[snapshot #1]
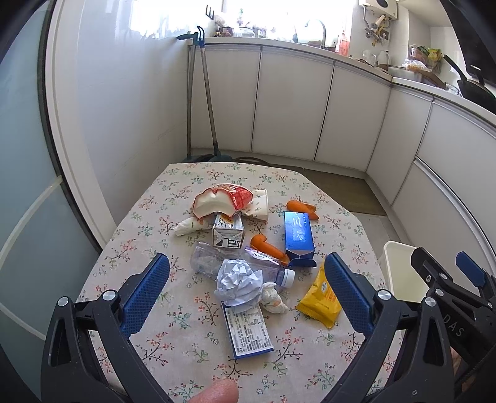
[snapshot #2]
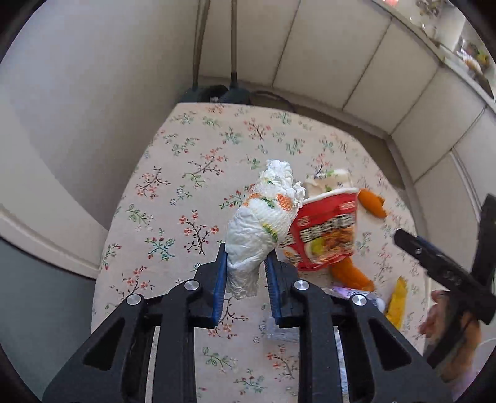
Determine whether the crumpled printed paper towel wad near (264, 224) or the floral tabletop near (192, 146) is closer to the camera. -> crumpled printed paper towel wad
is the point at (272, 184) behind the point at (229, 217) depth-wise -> Nope.
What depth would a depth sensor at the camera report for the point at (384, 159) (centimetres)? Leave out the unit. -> 88.1
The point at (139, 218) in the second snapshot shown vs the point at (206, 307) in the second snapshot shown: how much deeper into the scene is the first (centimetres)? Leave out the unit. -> 17.2
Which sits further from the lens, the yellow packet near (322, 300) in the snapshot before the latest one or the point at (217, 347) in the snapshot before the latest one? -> yellow packet near (322, 300) in the snapshot before the latest one
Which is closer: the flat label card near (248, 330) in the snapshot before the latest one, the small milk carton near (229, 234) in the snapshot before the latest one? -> flat label card
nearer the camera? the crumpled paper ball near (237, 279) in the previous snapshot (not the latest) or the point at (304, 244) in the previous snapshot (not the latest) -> crumpled paper ball near (237, 279) in the previous snapshot (not the latest)
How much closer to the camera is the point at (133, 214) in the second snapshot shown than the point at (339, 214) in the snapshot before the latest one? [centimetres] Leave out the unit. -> 24.9
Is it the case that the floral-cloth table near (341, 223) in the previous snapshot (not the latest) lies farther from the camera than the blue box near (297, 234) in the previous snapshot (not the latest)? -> Yep.
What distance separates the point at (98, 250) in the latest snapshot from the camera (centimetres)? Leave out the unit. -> 21.2
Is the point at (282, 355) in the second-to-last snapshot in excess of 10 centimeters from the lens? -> Yep.
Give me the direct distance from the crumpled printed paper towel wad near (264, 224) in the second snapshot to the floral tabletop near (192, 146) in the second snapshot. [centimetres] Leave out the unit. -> 26.8
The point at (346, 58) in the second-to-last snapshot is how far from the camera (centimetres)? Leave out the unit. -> 71.1
